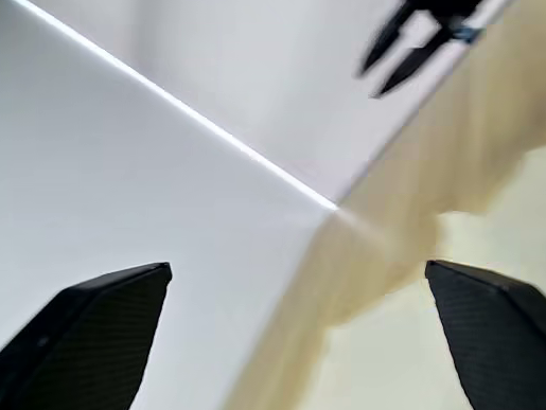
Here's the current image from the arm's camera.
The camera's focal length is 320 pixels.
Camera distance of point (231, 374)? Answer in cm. 65.1 cm
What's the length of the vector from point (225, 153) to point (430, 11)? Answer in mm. 786 mm
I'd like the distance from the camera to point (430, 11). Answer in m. 0.287 m
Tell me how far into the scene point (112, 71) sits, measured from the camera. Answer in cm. 102.8 cm
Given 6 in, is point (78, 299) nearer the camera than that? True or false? true
